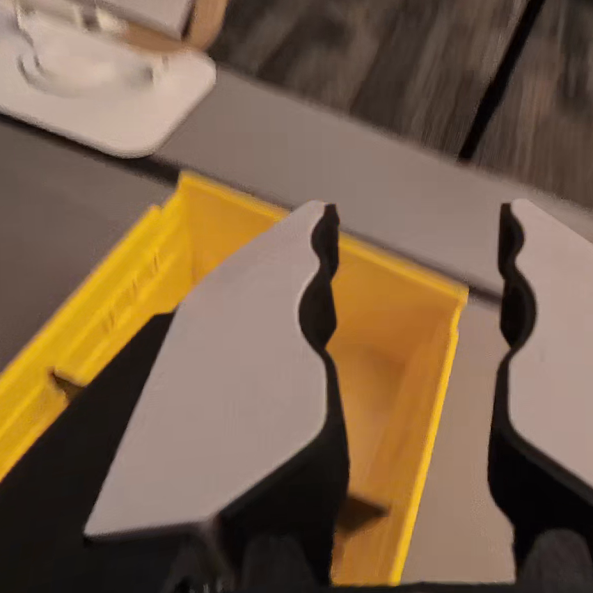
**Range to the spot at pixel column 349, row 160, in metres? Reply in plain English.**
The camera is separated from the spot at pixel column 349, row 160 by 0.578m.

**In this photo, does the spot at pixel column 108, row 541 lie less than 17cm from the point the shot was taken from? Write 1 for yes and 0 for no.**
1

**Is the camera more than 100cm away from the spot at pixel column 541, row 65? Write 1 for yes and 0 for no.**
1

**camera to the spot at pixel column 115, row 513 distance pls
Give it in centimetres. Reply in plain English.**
The depth of the spot at pixel column 115, row 513 is 7.3cm.

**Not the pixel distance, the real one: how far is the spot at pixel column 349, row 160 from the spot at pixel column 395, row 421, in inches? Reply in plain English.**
From the spot at pixel column 349, row 160 to the spot at pixel column 395, row 421 it is 11.3in.

